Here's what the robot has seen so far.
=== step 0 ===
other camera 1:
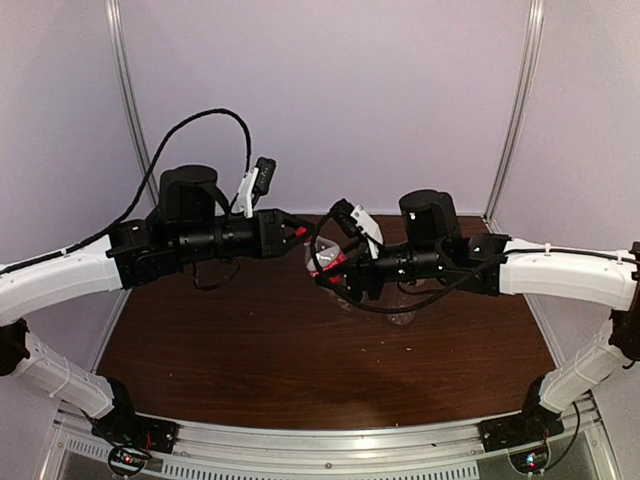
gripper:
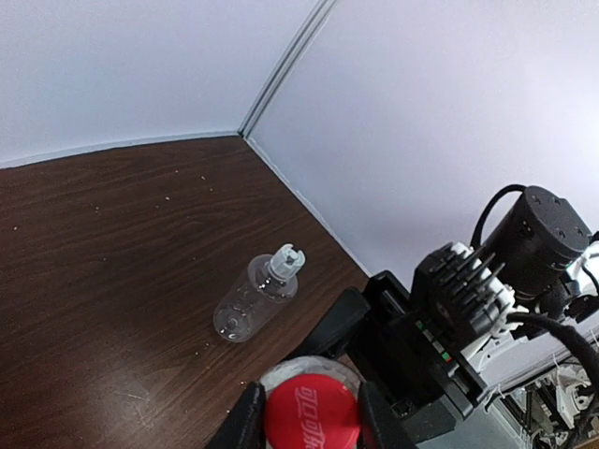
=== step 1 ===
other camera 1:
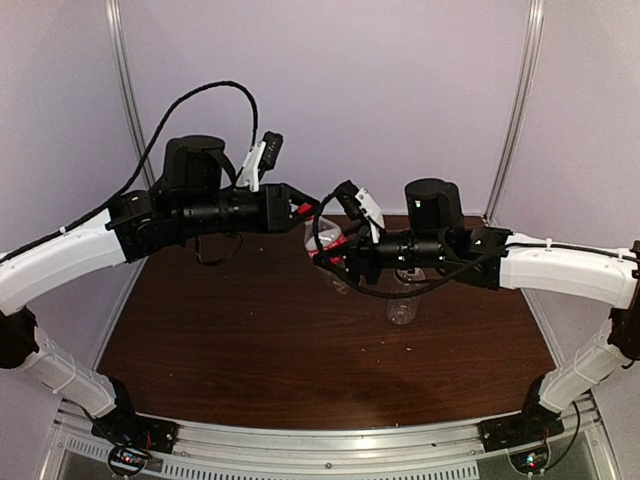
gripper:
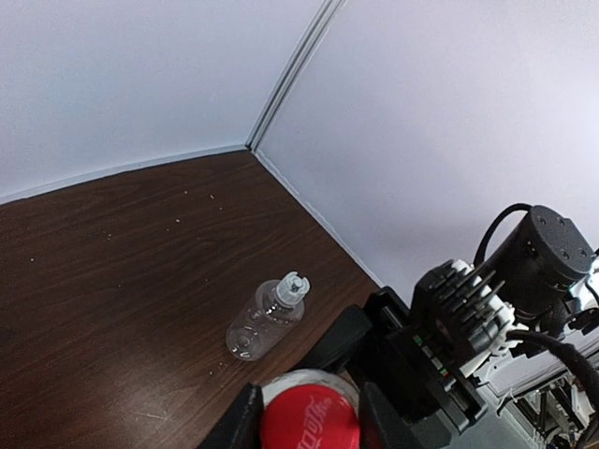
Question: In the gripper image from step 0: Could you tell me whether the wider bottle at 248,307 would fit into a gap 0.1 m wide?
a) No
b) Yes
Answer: b) Yes

